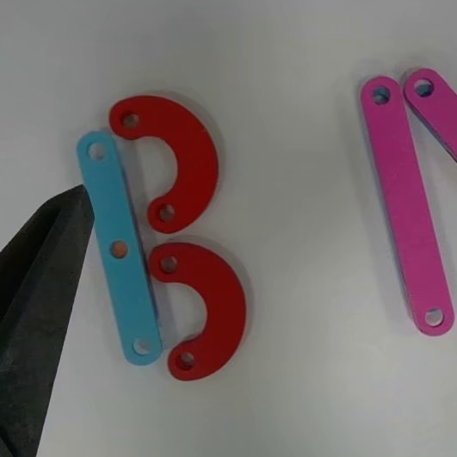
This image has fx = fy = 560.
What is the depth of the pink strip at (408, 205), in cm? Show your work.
Actual span ≈ 2.1 cm
Opposite edges: (386, 211), (427, 201)
Apparent span = √((427 − 386)² + (211 − 201)²) = 42 px
Depth = focal length × actual span / apparent span = 560 × 2.1 / 42 = 28.0 cm
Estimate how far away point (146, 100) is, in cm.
28.4
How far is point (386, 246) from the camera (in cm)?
28.8
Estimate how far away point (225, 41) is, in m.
0.289
